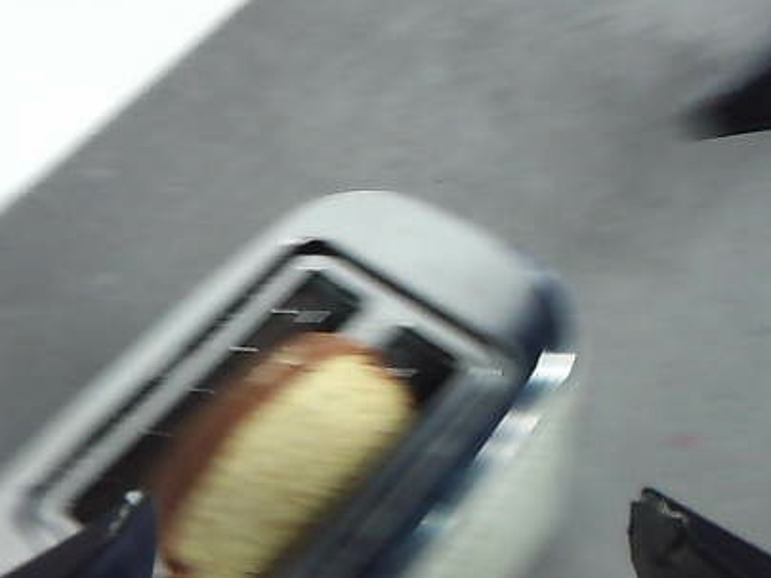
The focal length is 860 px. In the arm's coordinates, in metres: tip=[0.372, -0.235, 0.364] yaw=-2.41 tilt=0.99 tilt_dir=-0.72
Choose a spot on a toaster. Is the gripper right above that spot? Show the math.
Toaster: at (508, 462)
Going straight down, the gripper lands: below the image
Gap right in the image ~ 0.011 m
Gap up in the image ~ 0.102 m
Image right, in the arm's axes = (cos(yaw), sin(yaw)) = (cos(-2.41), sin(-2.41)) = (-0.744, -0.668)
Image up, in the arm's axes = (-sin(yaw), cos(yaw)) = (0.668, -0.744)
Move = gap right * image right + gap up * image up = 0.011 * (-0.744, -0.668) + 0.102 * (0.668, -0.744) = (0.060, -0.083) m
New position = tip + move = (0.372, -0.235) + (0.060, -0.083) = (0.432, -0.318) m
Distance to move = sqrt(0.060**2 + (-0.083)**2) = 0.102 m
Lined up (within 0.02 m)? 0.102 >= 0.02, so no
